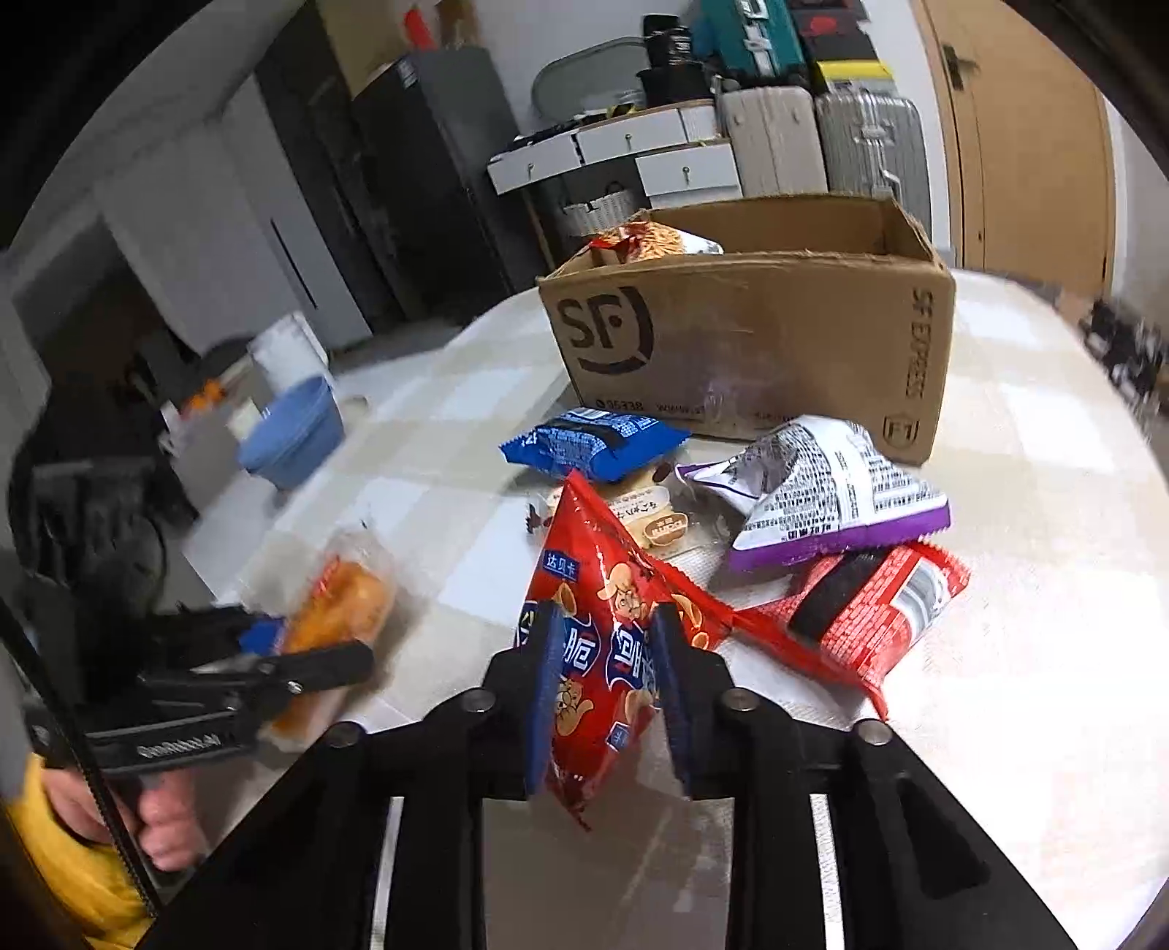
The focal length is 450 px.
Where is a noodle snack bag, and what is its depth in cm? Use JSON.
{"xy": [649, 244], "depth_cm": 21.1}
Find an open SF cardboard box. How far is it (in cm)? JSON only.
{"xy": [744, 343], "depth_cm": 19.0}
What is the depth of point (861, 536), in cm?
14.0
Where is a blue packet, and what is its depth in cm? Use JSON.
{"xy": [592, 442], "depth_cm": 21.9}
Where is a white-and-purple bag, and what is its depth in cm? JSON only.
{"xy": [825, 498], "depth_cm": 14.0}
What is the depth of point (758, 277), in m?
0.16
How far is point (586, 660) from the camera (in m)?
0.11
